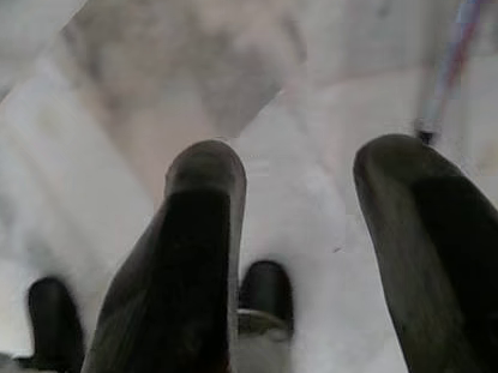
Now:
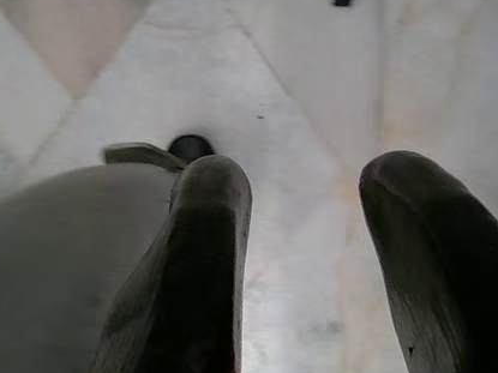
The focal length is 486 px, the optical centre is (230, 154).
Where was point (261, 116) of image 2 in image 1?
[336, 249]
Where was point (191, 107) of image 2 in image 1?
[269, 233]
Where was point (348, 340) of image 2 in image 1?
out of view
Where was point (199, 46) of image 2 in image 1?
[281, 177]
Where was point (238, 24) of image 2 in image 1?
[319, 159]
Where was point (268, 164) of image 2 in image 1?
[340, 297]
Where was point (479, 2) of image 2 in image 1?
out of view
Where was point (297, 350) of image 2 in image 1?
out of view
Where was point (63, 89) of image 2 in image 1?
[152, 206]
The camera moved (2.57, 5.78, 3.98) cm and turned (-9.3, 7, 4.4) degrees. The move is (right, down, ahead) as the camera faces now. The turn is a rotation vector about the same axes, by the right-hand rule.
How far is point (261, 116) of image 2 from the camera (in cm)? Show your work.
Match in image 1: (336, 249)
Lens distortion: small
With the camera's turn undone = (336, 249) rotated by (9.3, -7, -4.4) degrees = (278, 162)
Shift in y = 162 − 116 = 46 px
Pixels from centre = 162 − 154 = 8 px
Depth = (focal length × move down − pixels from centre × move ahead) / shift = (486 × 5.78 − 8 × 3.98) / 46 = (2809.08 − 31.84) / 46 = 2777.24 / 46 = 60.4 cm
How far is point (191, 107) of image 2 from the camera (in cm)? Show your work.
Match in image 1: (269, 233)
Lens distortion: small
With the camera's turn undone = (269, 233) rotated by (9.3, -7, -4.4) degrees = (212, 152)
Shift in y = 152 − 107 = 45 px
Pixels from centre = 152 − 154 = -2 px
Depth = (focal length × move down − pixels from centre × move ahead) / shift = (486 × 5.78 − (-2) × 3.98) / 45 = (2809.08 − (-7.96)) / 45 = 2817.04 / 45 = 62.6 cm
